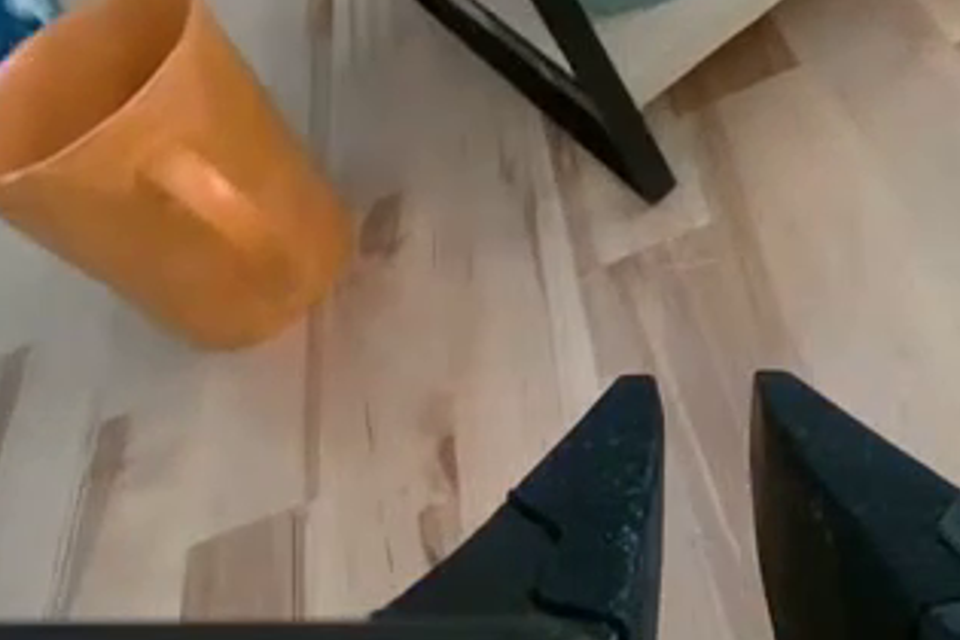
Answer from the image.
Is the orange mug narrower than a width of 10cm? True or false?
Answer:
true
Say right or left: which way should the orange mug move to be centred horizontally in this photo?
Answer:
right
